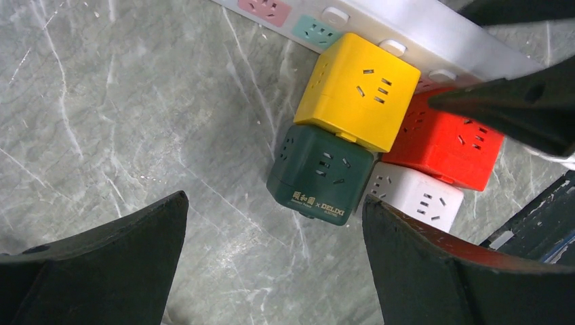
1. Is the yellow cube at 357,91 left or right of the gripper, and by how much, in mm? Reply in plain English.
The side offset from the fingertips to the yellow cube at 357,91 works out to 50mm right.
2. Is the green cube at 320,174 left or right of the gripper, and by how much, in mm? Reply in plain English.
The side offset from the fingertips to the green cube at 320,174 works out to 28mm right.
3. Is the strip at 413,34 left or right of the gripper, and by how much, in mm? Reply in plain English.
The side offset from the fingertips to the strip at 413,34 works out to 79mm right.
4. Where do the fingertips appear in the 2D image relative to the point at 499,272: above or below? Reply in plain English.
In the 2D image, the fingertips are above the point at 499,272.
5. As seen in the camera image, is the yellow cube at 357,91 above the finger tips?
Yes.
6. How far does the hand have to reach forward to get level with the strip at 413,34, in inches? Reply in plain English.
Along the gripper's pointing direction, the strip at 413,34 lies ahead of the fingertips by 3.3in.
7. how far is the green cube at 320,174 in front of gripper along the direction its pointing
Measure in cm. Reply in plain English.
The axial distance from the jaws to the green cube at 320,174 is 3.8cm.
